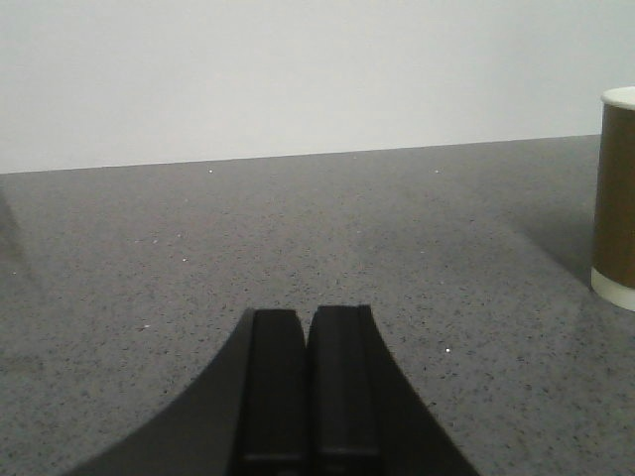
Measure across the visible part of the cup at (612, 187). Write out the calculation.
Real size ≈ 13.7 cm
Opposite edges: (612, 89), (612, 302)
Apparent size = 302 - 89 = 213 px
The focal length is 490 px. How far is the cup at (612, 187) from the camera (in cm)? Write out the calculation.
Depth = focal length × real size / apparent size = 490 × 13.7 / 213 = 31.5 cm
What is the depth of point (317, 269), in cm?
38.2
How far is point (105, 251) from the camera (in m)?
0.428
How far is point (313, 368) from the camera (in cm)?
9.1
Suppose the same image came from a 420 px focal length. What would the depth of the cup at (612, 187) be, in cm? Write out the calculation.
Depth = focal length × real size / apparent size = 420 × 13.7 / 213 = 27.0 cm
